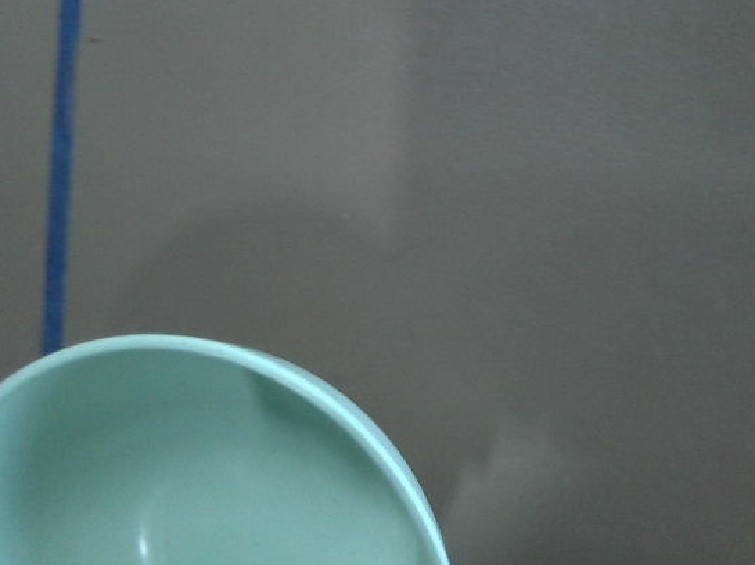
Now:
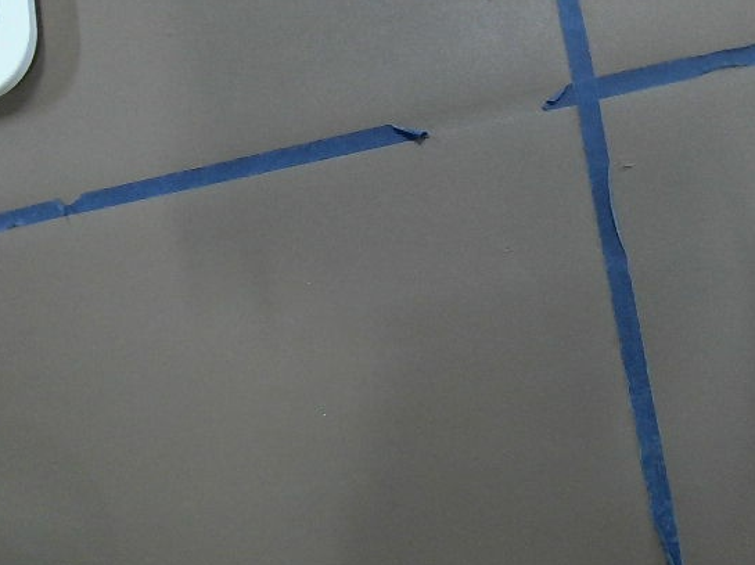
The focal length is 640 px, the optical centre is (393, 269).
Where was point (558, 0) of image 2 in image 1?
out of view
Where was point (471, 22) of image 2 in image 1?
out of view
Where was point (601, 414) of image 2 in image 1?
[25, 316]
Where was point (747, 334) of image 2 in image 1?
[179, 263]
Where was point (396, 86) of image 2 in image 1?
out of view
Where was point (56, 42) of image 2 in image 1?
out of view
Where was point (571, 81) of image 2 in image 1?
out of view
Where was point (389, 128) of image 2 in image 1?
out of view
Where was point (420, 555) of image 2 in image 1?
out of view
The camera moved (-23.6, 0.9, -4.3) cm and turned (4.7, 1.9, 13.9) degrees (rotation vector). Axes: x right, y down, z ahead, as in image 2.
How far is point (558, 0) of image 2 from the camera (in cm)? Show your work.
In image 1: out of view, so can't triangulate
Depth by eye ≈ 29.3 cm
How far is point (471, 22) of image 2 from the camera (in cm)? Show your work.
In image 1: out of view, so can't triangulate
Depth by eye ≈ 30.0 cm
